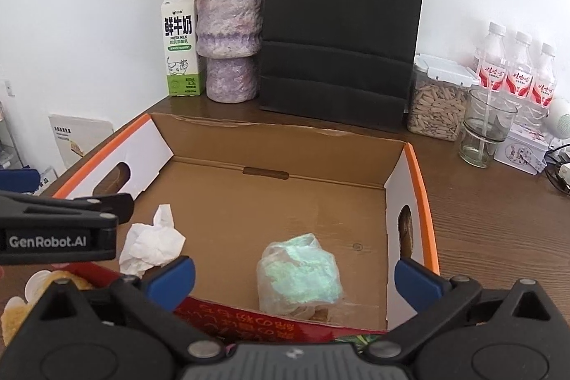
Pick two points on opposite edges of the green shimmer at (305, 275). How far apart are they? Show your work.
True span ≈ 6.0 cm
Endpoints: (257, 288), (338, 268)
Apparent span = √((338 - 257)² + (288 - 268)²) = 83 px
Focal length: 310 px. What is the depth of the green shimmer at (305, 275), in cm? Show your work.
Depth = focal length × true span / apparent span = 310 × 6.0 / 83 = 22.4 cm
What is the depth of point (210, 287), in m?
0.256
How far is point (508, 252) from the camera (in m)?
0.296
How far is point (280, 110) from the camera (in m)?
0.550
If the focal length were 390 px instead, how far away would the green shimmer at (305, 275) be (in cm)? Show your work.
Depth = focal length × true span / apparent span = 390 × 6.0 / 83 = 28.2 cm
